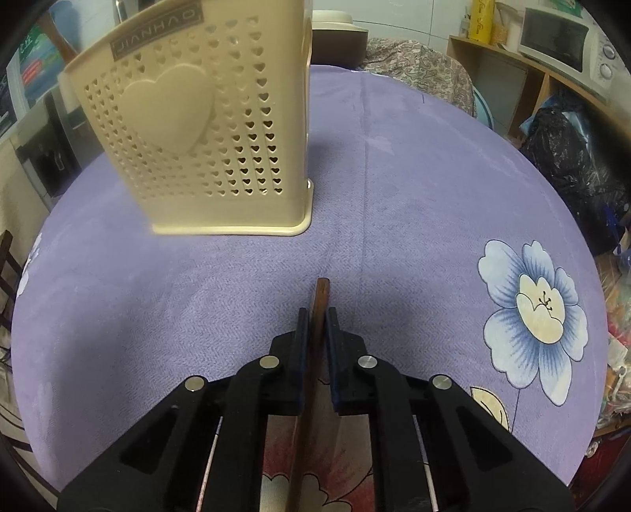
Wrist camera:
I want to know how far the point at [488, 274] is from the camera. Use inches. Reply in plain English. About 5.2 inches from the camera.
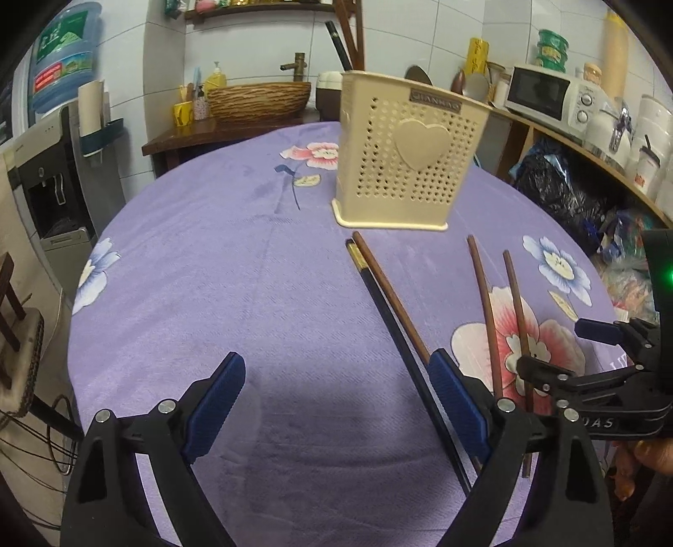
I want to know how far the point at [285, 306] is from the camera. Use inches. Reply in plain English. About 7.0 inches from the camera.
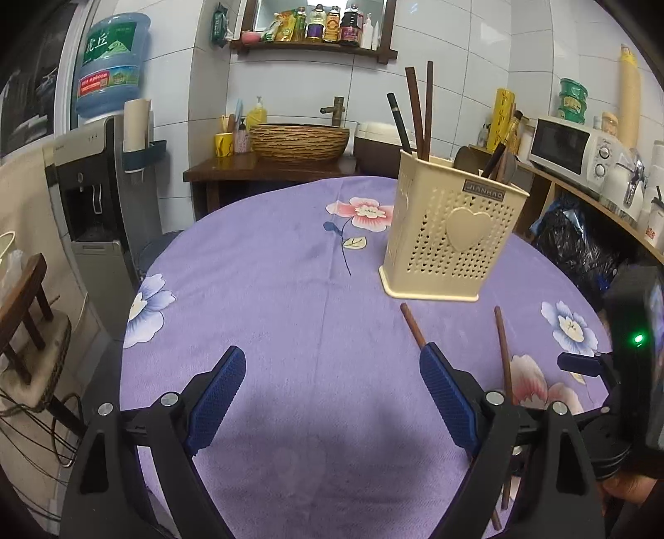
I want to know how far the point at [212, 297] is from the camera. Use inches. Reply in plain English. About 9.7 inches from the camera.
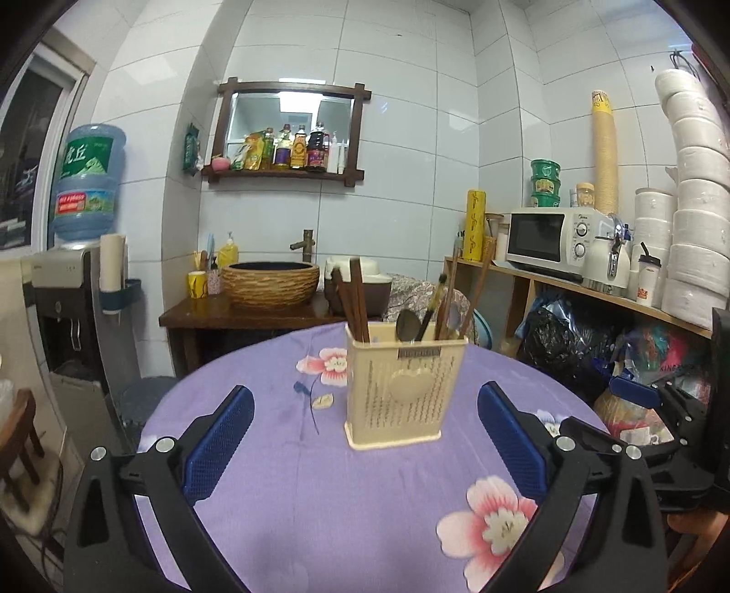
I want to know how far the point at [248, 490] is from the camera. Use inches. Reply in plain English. About 9.3 inches from the camera.
